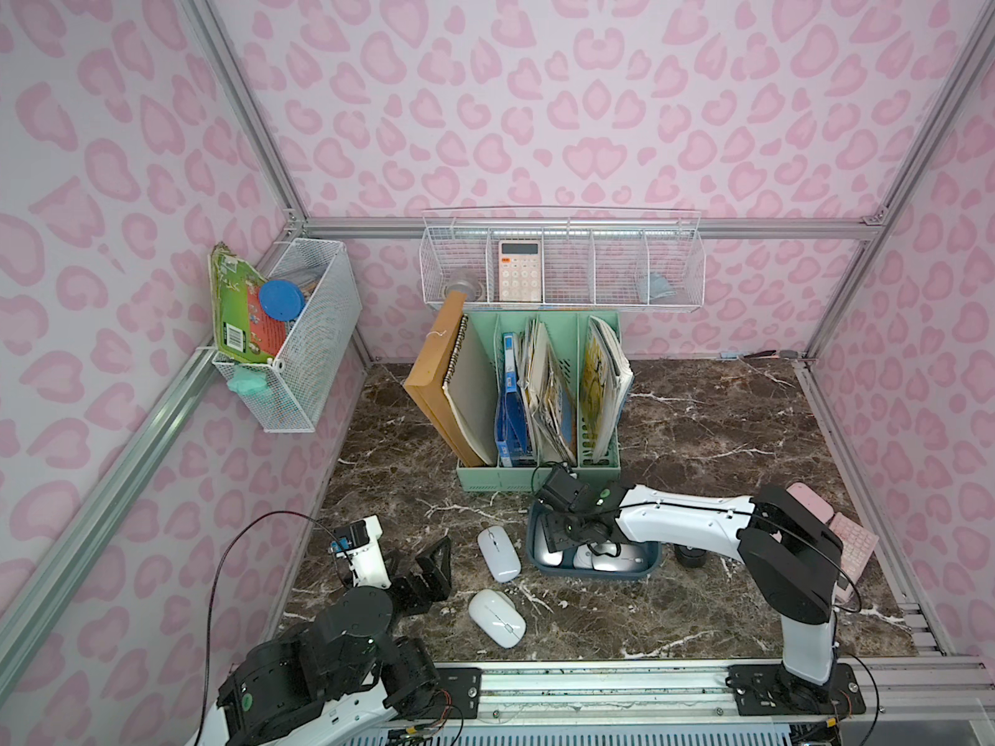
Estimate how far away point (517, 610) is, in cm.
82.3
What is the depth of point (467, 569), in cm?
88.3
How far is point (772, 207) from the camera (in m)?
0.96
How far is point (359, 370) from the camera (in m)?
1.25
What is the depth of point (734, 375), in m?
1.20
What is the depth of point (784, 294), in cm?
113.0
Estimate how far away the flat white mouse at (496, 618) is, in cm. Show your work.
Endpoints: (480, 634), (513, 601)
Physical size ≈ 7.7 cm
Size in pixels = √((513 - 480)² + (634 - 601)²) = 47 px
Focal length ≈ 470 px
Depth = focal length · physical size / size in pixels = 470 · 7.7 / 47 = 77.0 cm
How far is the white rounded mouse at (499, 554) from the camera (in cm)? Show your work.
Endpoints: (485, 525), (513, 582)
Physical size ≈ 12.1 cm
Size in pixels = √((513 - 485)² + (582 - 525)²) = 64 px
Depth = focal length · physical size / size in pixels = 470 · 12.1 / 64 = 88.9 cm
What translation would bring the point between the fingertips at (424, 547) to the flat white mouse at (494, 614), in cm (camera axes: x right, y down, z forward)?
8.8, 14.9, 10.8
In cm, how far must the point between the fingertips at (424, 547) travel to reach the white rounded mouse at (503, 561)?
22.7
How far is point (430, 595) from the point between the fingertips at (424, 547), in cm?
9.5
